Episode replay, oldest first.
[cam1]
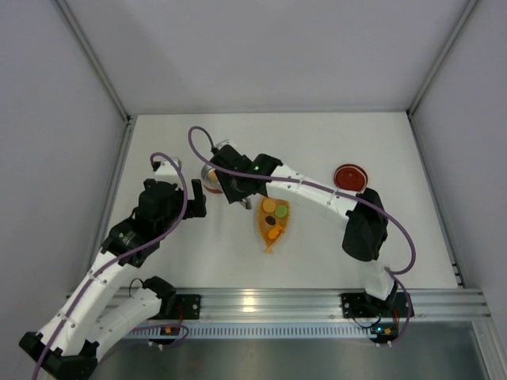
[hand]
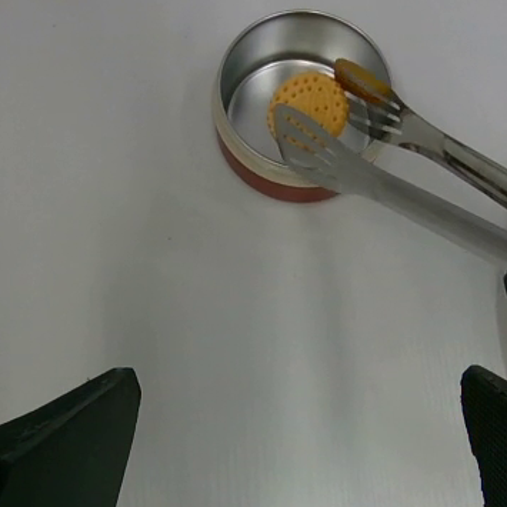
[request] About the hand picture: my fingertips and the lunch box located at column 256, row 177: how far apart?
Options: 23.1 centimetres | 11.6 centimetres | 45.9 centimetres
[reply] 23.1 centimetres
